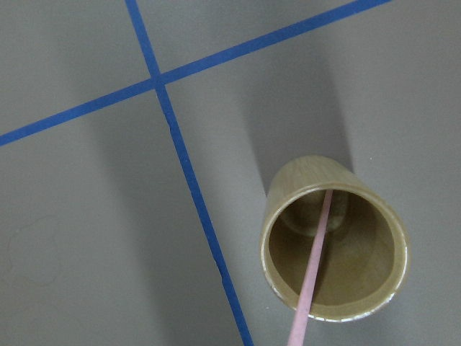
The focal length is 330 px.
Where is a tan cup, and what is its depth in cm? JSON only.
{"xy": [364, 263], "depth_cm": 22.0}
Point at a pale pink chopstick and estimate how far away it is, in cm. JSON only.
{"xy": [301, 316], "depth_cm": 17.8}
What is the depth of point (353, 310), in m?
0.19
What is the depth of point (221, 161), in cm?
31.1
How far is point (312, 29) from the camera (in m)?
0.28
